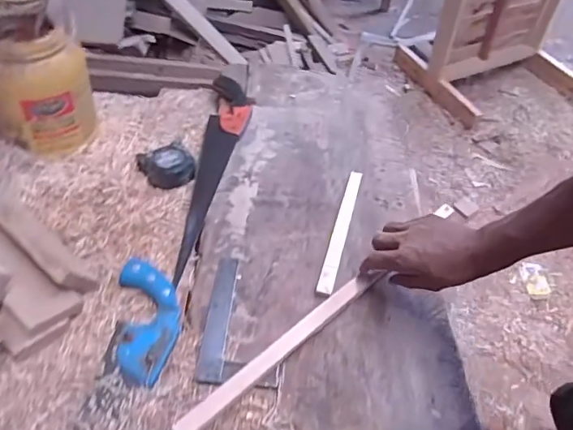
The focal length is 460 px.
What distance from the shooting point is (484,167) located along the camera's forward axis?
2.035 metres

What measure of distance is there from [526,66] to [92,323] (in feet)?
8.594

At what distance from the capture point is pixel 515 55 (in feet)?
8.285

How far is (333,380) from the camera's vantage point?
0.574 meters

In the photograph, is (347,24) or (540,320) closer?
(540,320)

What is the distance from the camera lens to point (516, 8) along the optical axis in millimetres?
2365

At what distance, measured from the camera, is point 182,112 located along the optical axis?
95.0 cm

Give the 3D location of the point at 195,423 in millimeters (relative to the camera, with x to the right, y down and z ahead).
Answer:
(-100, 228, 507)

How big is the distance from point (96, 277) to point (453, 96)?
6.578 feet

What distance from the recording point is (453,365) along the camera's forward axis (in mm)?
598

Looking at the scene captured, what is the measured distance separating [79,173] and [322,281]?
0.441 meters

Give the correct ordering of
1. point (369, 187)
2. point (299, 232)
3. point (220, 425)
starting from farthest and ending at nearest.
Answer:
point (369, 187)
point (299, 232)
point (220, 425)

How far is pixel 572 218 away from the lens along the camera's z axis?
463 mm

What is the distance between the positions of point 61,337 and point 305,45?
203.4cm

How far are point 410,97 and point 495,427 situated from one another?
1528 mm

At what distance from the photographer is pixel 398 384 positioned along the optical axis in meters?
0.576

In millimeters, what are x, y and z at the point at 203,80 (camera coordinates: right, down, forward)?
(-194, -314, 1085)

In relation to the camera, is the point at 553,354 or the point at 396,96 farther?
the point at 396,96

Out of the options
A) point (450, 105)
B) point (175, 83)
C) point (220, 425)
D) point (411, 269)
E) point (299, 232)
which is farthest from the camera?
point (450, 105)

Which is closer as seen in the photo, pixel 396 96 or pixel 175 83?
pixel 175 83

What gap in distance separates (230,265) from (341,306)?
171 mm

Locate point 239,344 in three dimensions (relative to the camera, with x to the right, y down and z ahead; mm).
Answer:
(-61, 166, 596)

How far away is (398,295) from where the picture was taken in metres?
0.665
